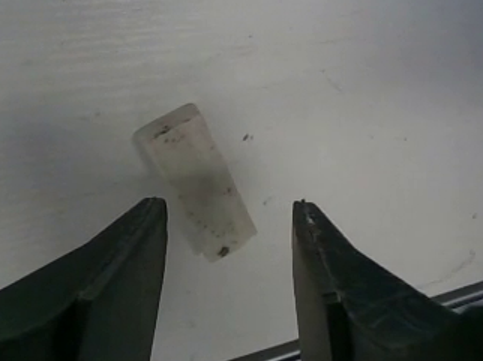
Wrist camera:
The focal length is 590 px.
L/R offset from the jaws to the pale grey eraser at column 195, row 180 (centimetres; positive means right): -1.2
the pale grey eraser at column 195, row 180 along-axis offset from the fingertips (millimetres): 31
